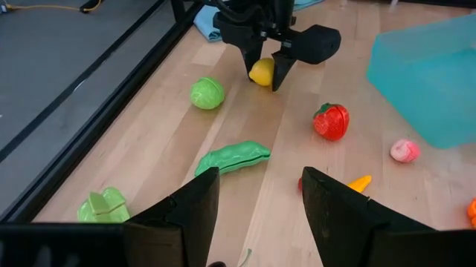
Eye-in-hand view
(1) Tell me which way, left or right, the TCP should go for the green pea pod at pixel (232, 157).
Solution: left
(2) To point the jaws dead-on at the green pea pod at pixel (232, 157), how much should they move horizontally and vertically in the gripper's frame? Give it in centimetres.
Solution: left 2.0 centimeters, down 6.8 centimeters
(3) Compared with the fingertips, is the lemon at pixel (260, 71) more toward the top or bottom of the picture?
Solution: top
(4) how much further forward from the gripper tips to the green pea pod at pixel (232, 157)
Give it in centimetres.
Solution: 16.6 centimeters
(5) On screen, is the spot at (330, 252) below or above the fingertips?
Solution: below
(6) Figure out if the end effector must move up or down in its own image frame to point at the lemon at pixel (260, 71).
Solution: up
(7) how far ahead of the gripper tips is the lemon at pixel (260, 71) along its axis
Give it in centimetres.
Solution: 28.5 centimeters
